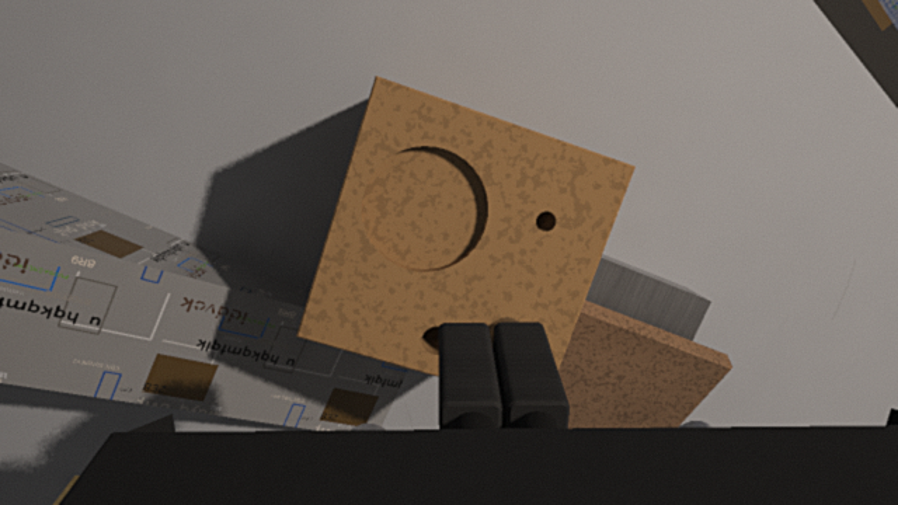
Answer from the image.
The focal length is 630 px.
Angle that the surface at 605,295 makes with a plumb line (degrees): 90
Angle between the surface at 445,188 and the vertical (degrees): 90
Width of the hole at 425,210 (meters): 0.033
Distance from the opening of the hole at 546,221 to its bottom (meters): 0.010
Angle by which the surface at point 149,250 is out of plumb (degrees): 0
